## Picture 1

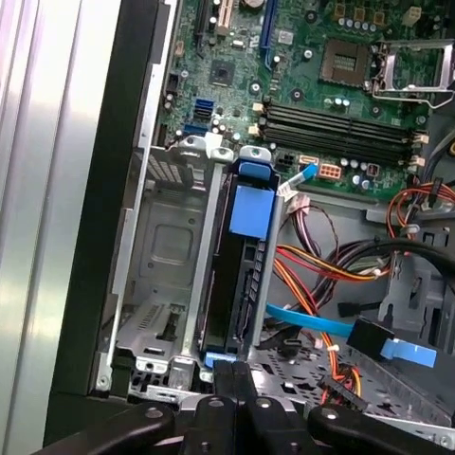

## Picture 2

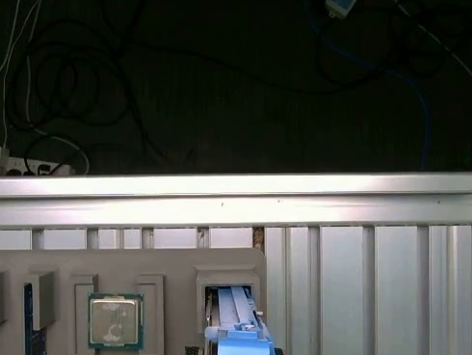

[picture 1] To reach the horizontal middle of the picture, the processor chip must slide left.
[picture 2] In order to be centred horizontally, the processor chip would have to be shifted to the right.
